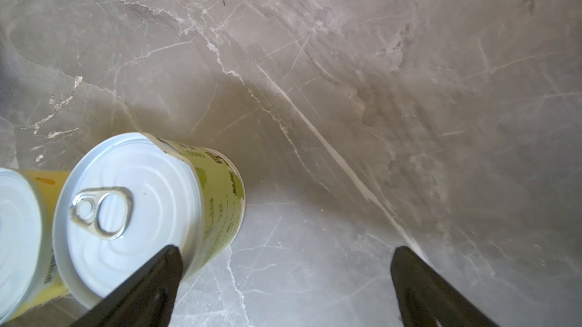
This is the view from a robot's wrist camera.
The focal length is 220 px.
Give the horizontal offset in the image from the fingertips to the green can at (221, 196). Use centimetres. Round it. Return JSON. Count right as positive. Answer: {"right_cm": -3}
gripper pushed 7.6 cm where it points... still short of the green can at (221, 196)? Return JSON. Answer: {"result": false}
